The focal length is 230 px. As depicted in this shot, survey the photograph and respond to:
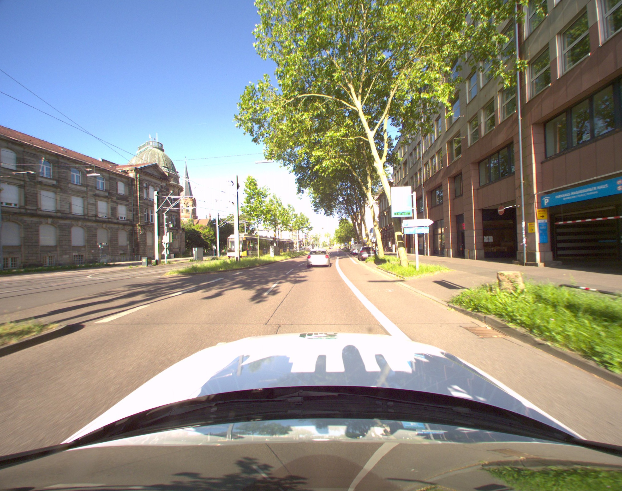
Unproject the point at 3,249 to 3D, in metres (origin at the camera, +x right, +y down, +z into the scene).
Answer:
(-30.40, 0.53, 22.71)

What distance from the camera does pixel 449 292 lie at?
7.14 m

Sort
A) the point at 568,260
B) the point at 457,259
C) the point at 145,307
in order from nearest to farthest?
the point at 145,307 < the point at 568,260 < the point at 457,259

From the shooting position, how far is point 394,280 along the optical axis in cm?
1024

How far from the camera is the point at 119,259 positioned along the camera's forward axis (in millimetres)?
40583

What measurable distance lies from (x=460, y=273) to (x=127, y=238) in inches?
2046

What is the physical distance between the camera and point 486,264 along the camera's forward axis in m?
13.7

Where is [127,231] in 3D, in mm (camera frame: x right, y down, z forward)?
(-34355, -2237, 42537)

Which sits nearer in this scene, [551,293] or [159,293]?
[551,293]

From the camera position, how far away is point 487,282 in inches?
241

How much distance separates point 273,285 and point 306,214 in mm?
42098

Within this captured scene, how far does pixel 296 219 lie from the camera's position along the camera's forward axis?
134 ft

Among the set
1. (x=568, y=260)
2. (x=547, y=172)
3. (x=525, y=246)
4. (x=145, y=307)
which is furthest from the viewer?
(x=568, y=260)

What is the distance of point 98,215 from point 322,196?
36.6 metres

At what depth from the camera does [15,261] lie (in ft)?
91.7

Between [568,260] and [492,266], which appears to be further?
[568,260]

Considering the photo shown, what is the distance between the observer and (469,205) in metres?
18.1

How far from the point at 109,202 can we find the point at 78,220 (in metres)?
6.02

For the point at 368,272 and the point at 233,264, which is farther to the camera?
the point at 233,264

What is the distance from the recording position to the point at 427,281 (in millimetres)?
9277

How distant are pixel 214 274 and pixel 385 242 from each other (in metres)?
45.2

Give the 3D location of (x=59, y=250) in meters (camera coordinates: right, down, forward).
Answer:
(-35.37, 0.92, 32.15)

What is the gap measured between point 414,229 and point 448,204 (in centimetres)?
1113
